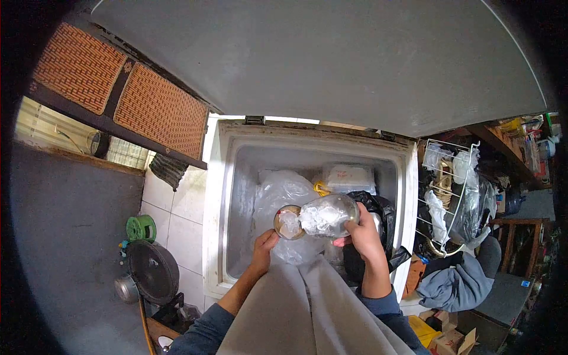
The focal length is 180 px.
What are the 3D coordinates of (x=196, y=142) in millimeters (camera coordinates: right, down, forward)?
(-619, -275, 1088)

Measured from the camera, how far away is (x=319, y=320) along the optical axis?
0.238 meters

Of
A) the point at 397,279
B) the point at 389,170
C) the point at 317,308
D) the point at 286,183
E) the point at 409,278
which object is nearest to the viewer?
the point at 317,308

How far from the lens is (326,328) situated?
0.684ft

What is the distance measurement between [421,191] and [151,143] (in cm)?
108.4

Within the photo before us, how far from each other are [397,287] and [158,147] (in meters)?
1.080

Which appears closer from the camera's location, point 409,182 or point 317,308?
point 317,308

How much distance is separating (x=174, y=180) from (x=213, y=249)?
113.5 centimetres

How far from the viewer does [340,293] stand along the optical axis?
0.277 m

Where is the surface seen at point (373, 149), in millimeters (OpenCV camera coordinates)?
(215, -86, 421)

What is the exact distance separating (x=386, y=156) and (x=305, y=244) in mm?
350

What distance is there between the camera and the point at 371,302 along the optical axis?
27.6 centimetres

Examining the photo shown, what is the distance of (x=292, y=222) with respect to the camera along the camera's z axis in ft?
1.218

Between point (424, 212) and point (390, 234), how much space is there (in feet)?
0.552

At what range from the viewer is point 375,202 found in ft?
1.430

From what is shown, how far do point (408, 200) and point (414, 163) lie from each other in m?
0.104

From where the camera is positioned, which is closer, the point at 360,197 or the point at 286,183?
the point at 360,197

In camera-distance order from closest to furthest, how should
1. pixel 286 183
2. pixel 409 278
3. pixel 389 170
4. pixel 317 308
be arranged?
1. pixel 317 308
2. pixel 389 170
3. pixel 286 183
4. pixel 409 278

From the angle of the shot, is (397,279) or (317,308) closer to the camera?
(317,308)

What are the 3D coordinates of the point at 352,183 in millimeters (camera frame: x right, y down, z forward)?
(188, 2, 519)

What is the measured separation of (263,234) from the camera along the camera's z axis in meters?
0.407

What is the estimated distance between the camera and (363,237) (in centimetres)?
28.8

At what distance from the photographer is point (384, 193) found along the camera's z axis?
49.2 centimetres
